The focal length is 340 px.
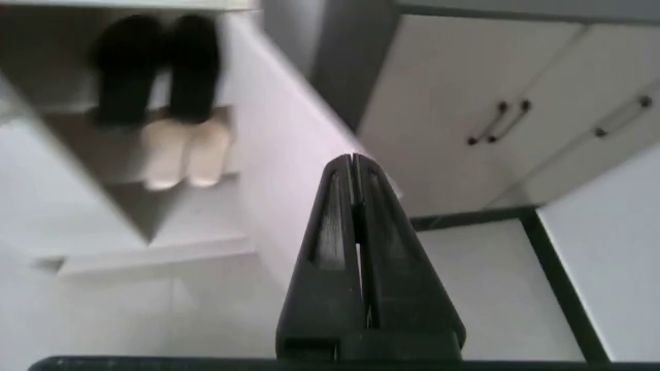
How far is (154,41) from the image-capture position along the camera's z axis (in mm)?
545

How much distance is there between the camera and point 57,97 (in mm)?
514

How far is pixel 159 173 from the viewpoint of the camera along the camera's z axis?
28.45 inches

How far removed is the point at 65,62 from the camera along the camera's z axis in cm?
50.8

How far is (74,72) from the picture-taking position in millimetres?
517

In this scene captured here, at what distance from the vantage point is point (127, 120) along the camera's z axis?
20.22 inches

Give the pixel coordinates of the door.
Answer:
(278,155)

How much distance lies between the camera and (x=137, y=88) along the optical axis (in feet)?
1.731

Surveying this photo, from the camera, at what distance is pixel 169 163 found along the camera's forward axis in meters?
0.740
